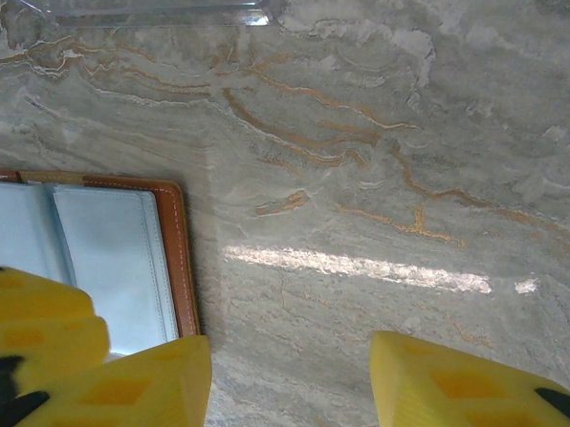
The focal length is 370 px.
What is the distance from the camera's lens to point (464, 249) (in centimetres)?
13.2

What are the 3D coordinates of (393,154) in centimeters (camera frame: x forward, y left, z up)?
(13.0, -3.8, 2.1)

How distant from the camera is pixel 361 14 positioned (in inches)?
4.67

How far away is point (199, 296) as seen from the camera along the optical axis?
0.18 metres

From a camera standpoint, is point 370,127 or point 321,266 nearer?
point 370,127

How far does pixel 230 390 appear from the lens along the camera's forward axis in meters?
0.20

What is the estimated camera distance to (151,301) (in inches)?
7.18

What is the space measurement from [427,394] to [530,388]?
1.8 cm

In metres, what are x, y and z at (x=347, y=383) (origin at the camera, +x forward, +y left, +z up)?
(0.170, -0.029, -0.078)

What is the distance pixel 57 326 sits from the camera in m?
0.12

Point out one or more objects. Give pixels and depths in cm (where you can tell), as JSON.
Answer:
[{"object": "clear plastic sheet", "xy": [142, 3]}, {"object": "holder", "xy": [114, 257], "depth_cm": 18.1}]

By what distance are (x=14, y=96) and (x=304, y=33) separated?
15.2 centimetres

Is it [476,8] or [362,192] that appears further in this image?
[362,192]

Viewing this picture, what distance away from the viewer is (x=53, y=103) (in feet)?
0.58

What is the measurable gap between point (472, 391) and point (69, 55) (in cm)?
19.2

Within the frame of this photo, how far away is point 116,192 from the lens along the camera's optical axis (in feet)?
0.55

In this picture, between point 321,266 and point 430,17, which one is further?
point 321,266

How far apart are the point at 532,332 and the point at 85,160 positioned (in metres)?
0.20
